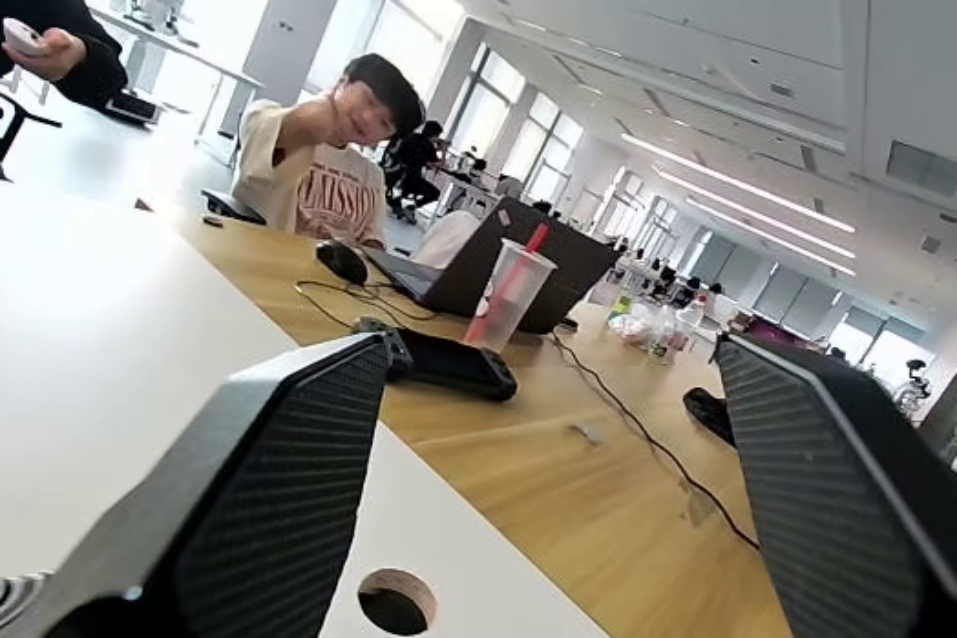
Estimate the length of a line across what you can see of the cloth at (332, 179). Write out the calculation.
Physical size ≈ 36.2 cm
Edge pixels: (240, 156), (384, 192)
Size in the image = sqrt((384 - 240)^2 + (192 - 156)^2) = 148 px
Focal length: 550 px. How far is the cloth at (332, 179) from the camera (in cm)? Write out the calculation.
Depth = focal length * physical size / size in the image = 550 * 36.2 / 148 = 134.5 cm
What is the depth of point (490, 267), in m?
0.91
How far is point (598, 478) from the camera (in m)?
0.62
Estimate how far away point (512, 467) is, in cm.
55.2
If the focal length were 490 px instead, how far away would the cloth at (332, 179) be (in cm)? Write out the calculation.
Depth = focal length * physical size / size in the image = 490 * 36.2 / 148 = 119.9 cm
